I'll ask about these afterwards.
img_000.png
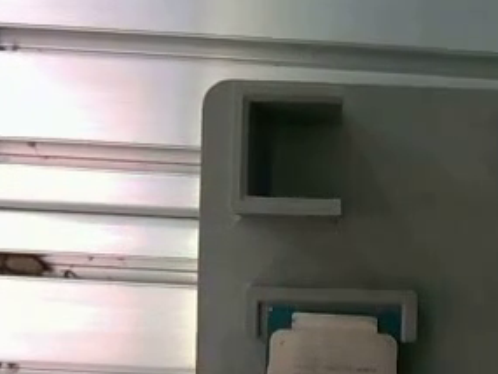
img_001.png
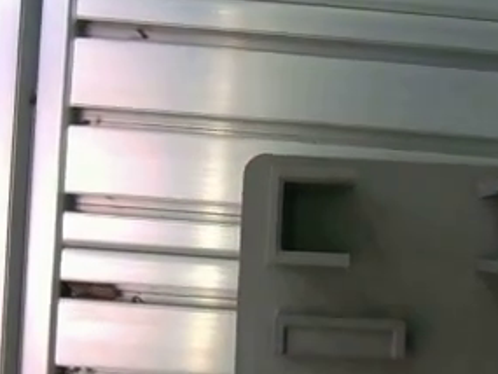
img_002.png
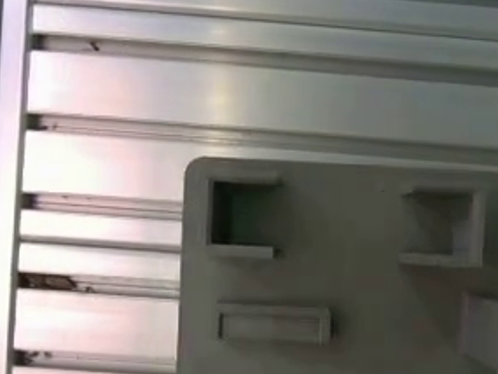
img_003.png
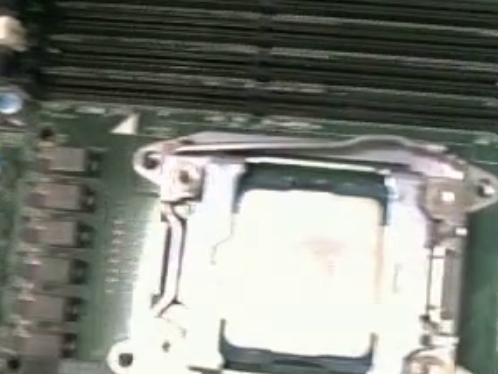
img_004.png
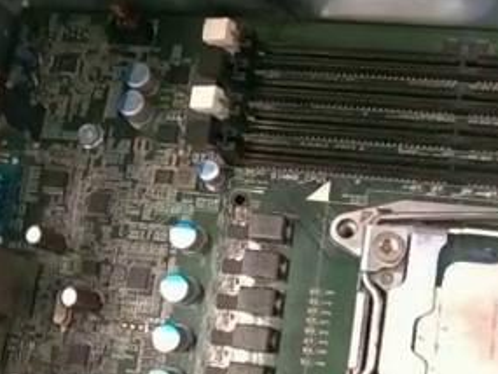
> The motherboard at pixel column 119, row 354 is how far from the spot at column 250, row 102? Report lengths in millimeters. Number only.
83
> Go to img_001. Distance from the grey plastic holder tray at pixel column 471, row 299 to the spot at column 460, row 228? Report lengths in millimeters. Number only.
33
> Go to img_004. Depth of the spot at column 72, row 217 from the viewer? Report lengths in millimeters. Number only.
218
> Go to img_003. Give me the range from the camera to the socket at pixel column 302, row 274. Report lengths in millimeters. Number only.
184
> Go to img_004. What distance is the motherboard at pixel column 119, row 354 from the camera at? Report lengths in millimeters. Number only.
202
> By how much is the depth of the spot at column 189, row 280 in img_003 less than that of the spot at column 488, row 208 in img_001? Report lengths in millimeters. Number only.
113
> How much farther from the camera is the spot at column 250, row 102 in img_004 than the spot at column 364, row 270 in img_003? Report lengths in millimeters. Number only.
27
